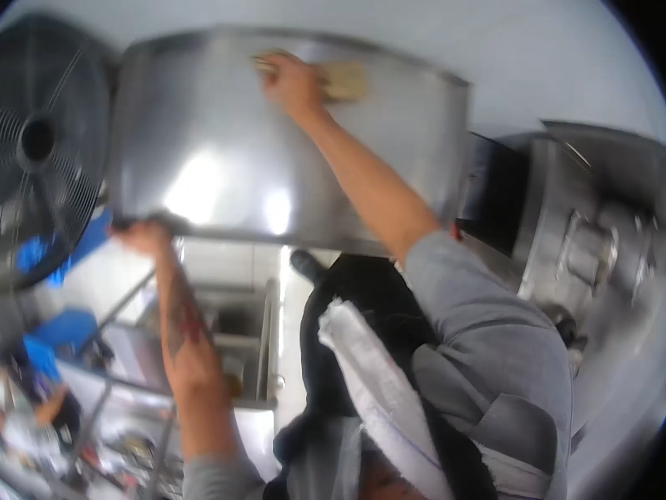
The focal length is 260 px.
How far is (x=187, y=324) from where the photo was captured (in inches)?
12.67

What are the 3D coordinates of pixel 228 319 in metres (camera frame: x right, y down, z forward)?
(-0.529, 0.356, 1.185)

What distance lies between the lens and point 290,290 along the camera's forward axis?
3494 mm

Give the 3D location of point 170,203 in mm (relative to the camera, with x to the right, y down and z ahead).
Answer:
(-335, -101, 446)

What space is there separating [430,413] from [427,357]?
0.08 m

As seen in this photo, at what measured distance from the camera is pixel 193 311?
0.35 m

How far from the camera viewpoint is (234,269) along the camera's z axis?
1.22 m

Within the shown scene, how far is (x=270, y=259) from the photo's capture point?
52.75 inches

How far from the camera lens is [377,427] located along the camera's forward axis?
0.532 feet

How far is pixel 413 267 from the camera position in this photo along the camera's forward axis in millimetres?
302

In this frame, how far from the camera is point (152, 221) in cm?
36.0

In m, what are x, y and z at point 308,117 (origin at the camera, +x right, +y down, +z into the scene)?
(-0.035, -0.210, 0.364)

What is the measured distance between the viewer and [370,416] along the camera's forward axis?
0.17 meters
